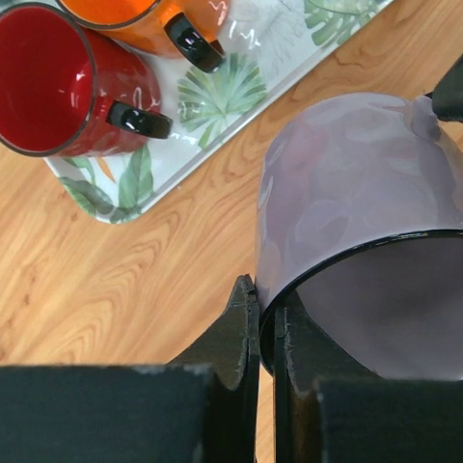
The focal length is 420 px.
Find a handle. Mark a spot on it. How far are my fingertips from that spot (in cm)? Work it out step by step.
Where the fingertips would meet: pixel (267, 284), depth: about 14.9 cm
Handle: pixel (203, 52), depth: about 23.4 cm
Forward = object depth - fingertip depth = 23.4 - 14.9 = 8.5 cm
Right of the fingertips: about -3.7 cm
Down from the fingertips: about -12.1 cm
Distance = sqrt(forward^2 + right^2 + down^2) = sqrt(8.5^2 + (-3.7)^2 + (-12.1)^2) = 15.2 cm
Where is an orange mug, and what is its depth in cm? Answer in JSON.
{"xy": [169, 28], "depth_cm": 23.1}
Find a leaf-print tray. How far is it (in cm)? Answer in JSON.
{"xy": [283, 34], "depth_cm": 29.0}
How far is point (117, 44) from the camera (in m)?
0.269
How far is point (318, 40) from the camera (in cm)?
28.6
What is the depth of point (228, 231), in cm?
32.6
